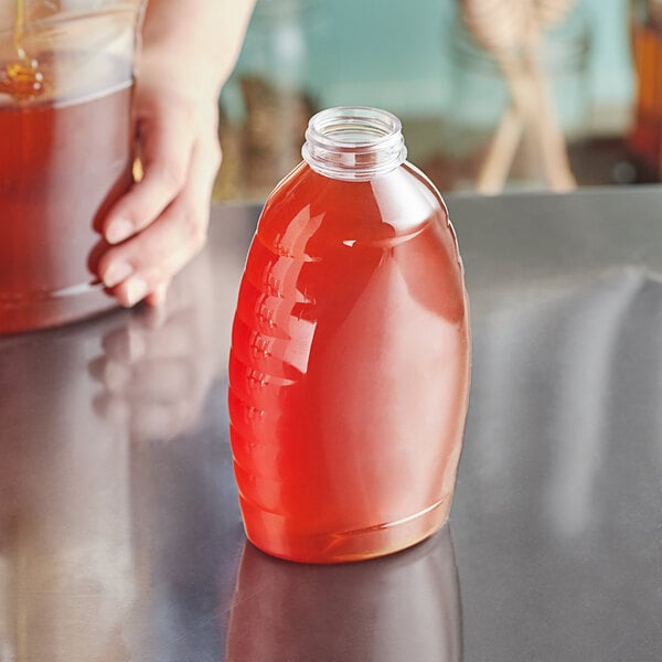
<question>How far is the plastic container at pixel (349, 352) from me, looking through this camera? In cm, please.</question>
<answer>Approximately 73.4 cm.</answer>
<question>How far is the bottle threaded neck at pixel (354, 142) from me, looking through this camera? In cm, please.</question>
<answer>Approximately 73.3 cm.</answer>
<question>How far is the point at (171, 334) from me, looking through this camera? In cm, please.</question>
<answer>Approximately 94.1 cm.</answer>
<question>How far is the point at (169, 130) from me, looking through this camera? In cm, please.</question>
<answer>Approximately 99.4 cm.</answer>
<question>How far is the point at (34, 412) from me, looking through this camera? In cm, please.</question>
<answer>Approximately 87.9 cm.</answer>
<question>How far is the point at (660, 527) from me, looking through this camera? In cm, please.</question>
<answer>Approximately 79.9 cm.</answer>
